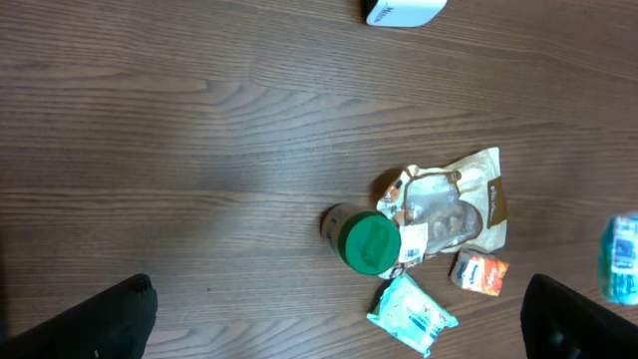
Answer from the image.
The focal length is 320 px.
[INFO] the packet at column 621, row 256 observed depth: 30.4 cm
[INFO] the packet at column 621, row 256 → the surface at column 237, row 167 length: 39.8 cm
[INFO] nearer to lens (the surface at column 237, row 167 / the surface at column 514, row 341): the surface at column 237, row 167
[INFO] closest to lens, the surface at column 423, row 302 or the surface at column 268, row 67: the surface at column 268, row 67
